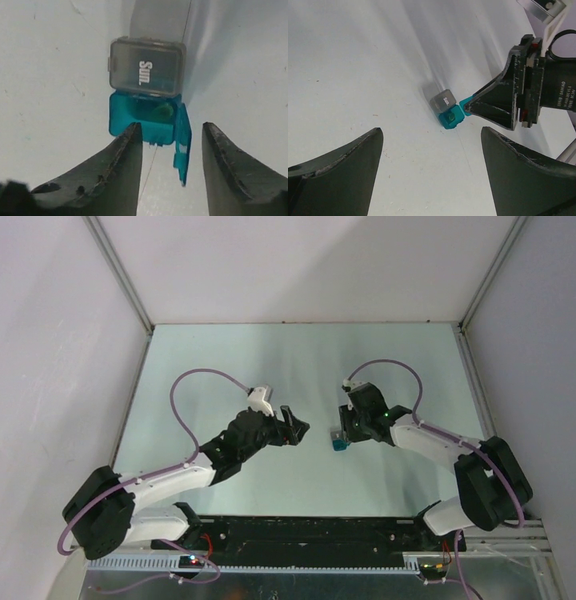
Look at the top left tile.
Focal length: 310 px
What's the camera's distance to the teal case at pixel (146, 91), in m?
Around 0.168 meters
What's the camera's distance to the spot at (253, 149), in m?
Around 0.187 meters
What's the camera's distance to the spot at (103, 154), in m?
Around 0.103 meters
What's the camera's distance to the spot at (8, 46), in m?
Around 0.207 meters
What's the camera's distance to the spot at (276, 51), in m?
Around 0.164 meters
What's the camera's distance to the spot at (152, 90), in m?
Around 0.166 meters
